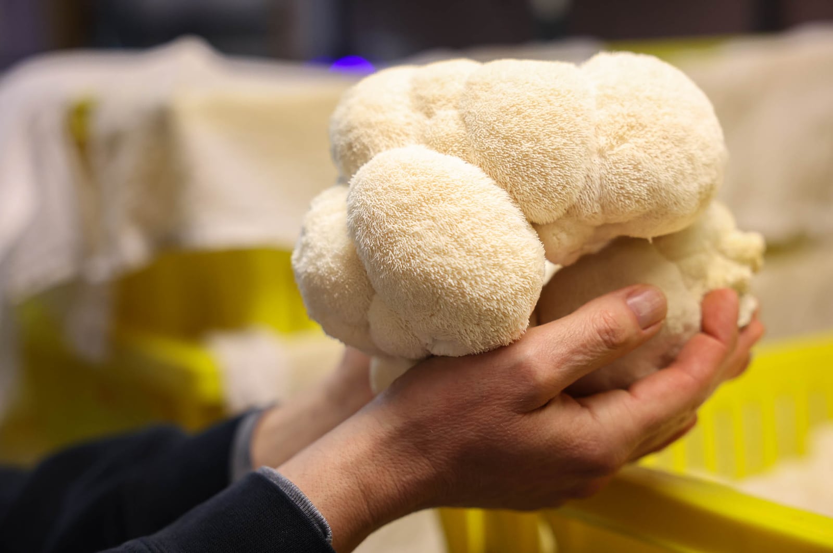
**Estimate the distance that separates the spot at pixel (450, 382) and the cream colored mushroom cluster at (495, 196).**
83 millimeters

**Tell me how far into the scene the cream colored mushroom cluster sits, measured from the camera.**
431 millimeters

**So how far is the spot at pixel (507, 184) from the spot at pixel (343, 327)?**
96 millimeters

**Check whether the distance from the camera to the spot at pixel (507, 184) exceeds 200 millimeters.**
Yep

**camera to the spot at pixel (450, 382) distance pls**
448 millimeters

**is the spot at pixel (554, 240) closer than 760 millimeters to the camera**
Yep

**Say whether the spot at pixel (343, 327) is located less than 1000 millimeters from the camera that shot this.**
Yep

